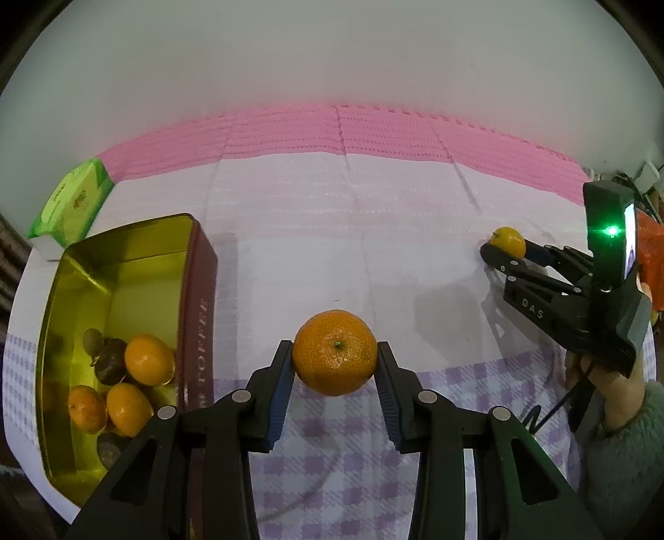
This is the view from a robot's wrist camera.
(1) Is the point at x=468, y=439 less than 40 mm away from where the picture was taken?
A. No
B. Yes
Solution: A
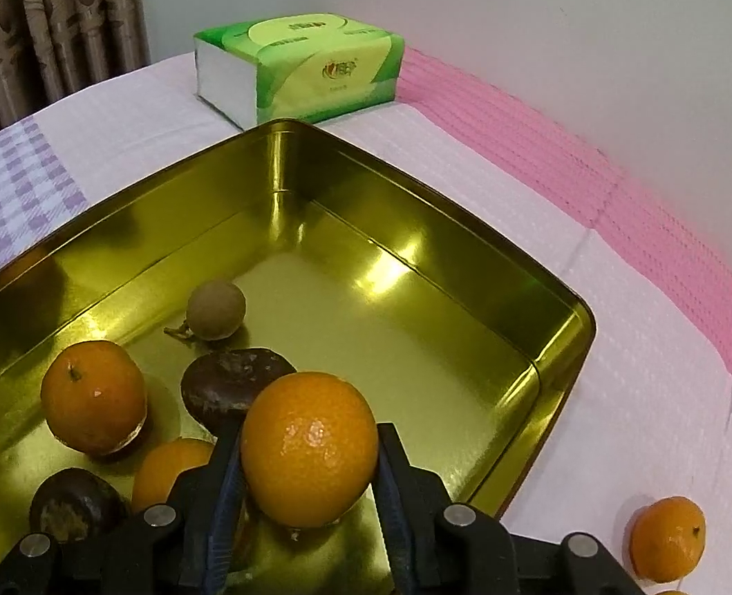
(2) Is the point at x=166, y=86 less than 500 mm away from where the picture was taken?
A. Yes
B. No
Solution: A
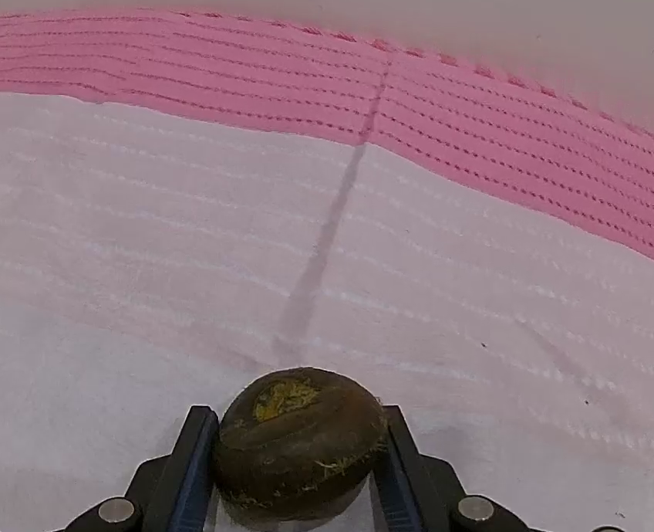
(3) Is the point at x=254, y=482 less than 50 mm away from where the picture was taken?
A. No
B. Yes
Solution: A
